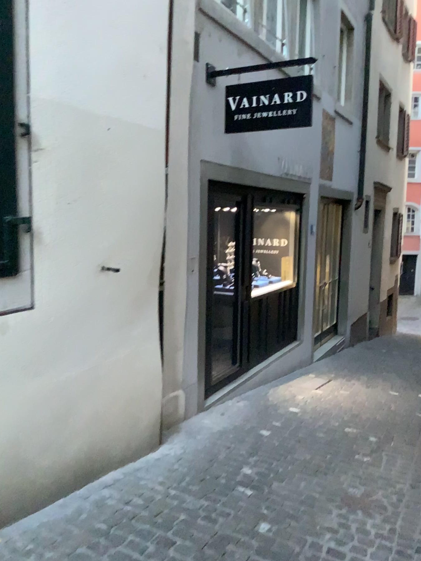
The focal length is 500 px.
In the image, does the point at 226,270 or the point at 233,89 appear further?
the point at 226,270

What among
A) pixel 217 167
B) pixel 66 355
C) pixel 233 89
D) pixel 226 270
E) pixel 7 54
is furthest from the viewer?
pixel 226 270

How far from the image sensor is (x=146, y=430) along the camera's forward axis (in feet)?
11.2

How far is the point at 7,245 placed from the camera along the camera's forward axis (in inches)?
87.5

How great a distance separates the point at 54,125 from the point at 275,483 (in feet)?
8.10

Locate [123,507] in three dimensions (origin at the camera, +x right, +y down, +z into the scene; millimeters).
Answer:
(-463, 1203, 2674)

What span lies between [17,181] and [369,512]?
2653 mm

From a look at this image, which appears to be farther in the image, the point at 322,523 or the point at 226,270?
the point at 226,270

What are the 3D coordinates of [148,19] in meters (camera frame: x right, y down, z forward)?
(-0.36, -1.55, 2.95)

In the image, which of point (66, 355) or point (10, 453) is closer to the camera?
point (10, 453)

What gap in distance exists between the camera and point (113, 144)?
280 centimetres

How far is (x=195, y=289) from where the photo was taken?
170 inches

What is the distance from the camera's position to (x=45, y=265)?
244 cm

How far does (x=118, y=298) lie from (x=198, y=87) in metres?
2.14

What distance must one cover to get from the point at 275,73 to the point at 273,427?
9.79 feet

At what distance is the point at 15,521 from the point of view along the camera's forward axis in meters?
2.44

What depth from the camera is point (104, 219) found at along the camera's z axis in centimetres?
278

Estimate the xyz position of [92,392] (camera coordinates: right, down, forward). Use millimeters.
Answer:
(-668, 635, 2848)

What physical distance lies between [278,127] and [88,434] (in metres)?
2.74

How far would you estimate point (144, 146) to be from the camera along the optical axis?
9.99ft

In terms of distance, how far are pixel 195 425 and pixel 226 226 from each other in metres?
1.88

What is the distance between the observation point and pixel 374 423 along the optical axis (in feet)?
15.8

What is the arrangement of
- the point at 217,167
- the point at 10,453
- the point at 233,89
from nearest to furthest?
1. the point at 10,453
2. the point at 233,89
3. the point at 217,167
